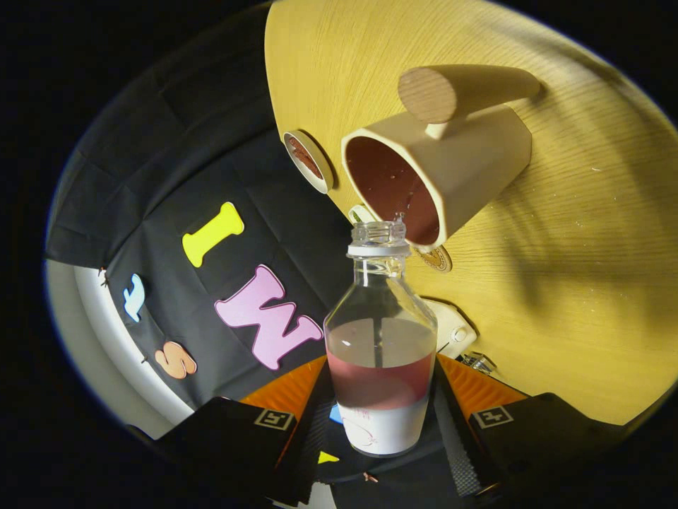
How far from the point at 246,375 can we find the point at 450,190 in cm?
97.4

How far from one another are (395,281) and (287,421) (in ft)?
0.30

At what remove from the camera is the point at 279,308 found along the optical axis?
788mm

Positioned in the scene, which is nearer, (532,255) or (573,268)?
(573,268)

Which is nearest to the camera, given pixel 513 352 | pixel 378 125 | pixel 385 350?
pixel 385 350

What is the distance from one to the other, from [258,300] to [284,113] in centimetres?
69.9

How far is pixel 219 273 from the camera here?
2.710ft

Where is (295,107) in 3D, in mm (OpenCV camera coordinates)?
(-126, -397, 441)

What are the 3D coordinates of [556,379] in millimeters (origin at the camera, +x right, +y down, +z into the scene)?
(467, 330, 263)

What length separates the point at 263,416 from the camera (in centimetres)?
7.0

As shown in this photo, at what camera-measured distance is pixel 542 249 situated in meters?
0.18

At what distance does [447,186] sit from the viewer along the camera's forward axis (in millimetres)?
106

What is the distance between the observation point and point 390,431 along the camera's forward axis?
99mm

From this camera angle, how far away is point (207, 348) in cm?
78.1

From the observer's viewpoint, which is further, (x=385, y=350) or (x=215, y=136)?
(x=215, y=136)

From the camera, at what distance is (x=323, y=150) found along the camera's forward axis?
1.620 feet

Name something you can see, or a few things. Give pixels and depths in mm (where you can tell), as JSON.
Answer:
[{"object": "bottle", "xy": [381, 338], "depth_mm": 98}, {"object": "tabletop", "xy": [597, 247]}, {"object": "cup", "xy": [450, 170], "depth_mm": 105}]

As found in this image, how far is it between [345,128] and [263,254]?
1.985 ft
